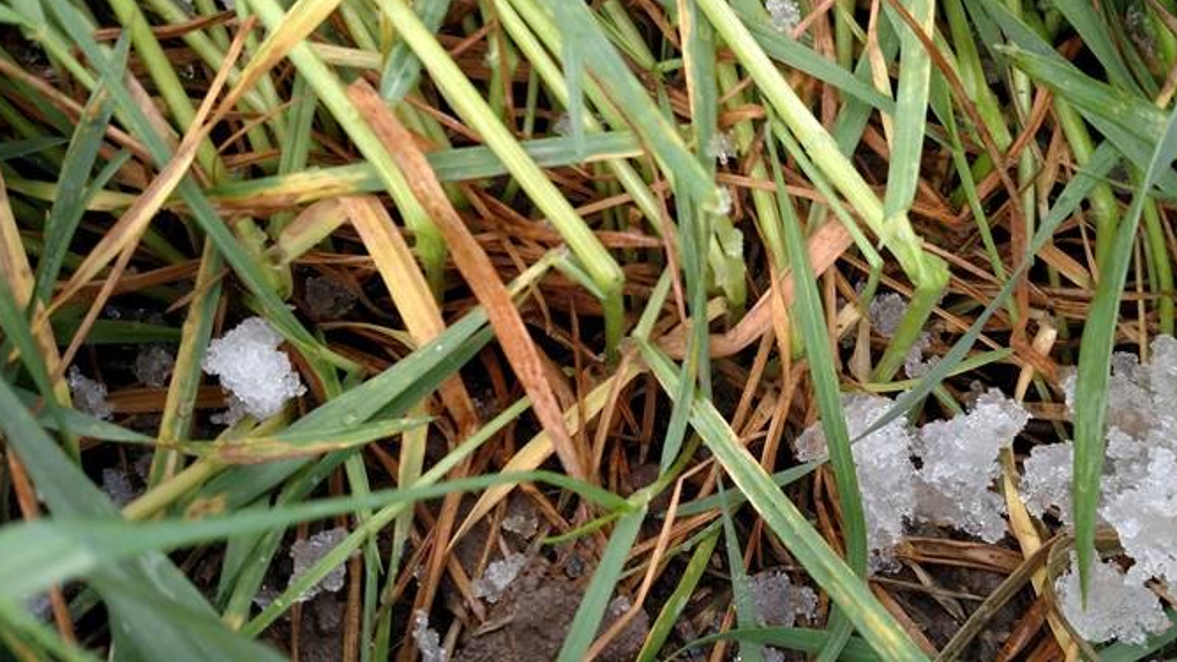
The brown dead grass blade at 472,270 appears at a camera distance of 37.7 centimetres.
